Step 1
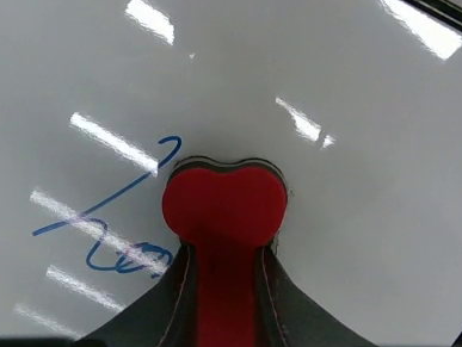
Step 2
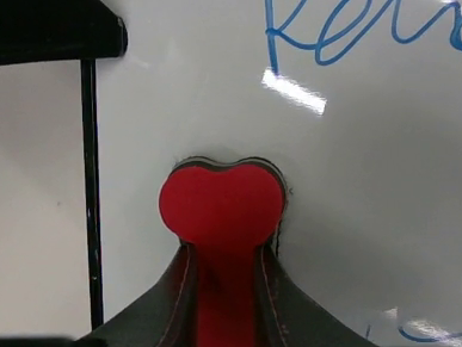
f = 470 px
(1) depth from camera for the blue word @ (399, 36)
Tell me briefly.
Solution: Looks like 0.138 m.
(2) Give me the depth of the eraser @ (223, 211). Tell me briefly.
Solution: Maybe 0.143 m.
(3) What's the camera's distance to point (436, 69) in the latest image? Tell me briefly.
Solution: Point (436, 69) in the latest image sits about 0.137 m away.
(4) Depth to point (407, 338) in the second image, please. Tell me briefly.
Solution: Maybe 0.152 m.
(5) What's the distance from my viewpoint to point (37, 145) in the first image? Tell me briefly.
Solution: I'd estimate 0.146 m.
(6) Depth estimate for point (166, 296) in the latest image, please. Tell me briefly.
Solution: That's 0.101 m.
